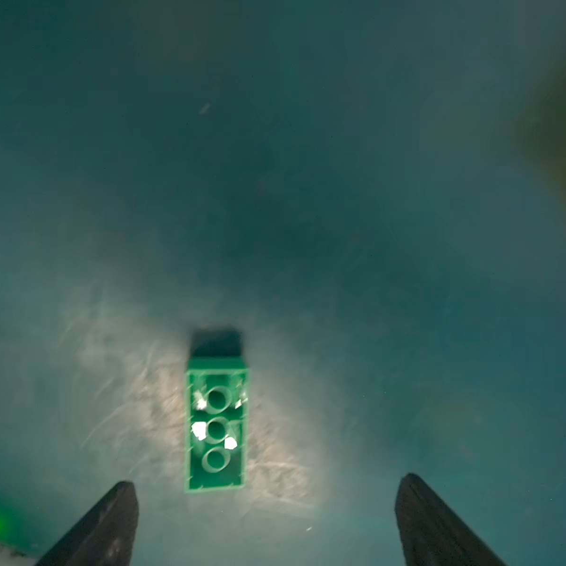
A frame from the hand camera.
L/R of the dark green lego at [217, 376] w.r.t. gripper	left
